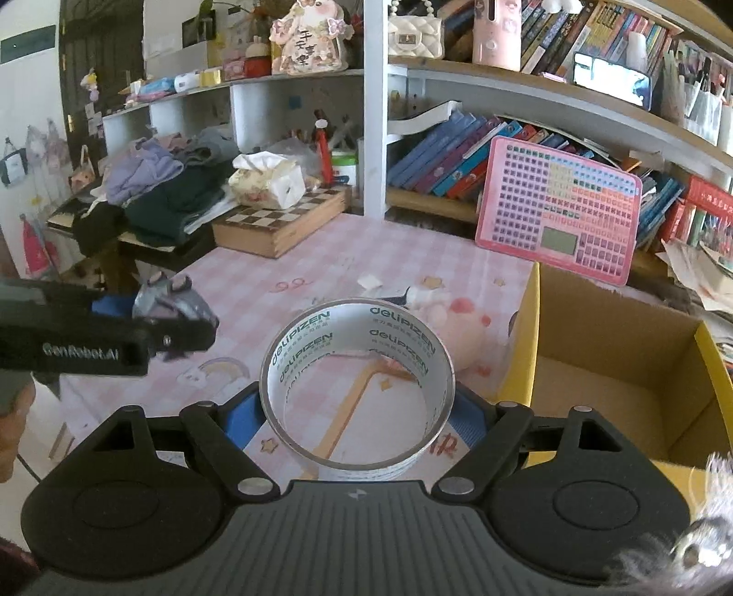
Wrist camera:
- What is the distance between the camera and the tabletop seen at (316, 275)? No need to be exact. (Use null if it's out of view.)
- About 51 centimetres
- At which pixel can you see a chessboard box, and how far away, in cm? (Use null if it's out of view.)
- (280, 225), 55 centimetres
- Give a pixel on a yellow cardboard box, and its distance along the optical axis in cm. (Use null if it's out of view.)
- (609, 367), 32 centimetres
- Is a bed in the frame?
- No
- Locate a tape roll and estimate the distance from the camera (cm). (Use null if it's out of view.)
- (358, 394), 33 centimetres
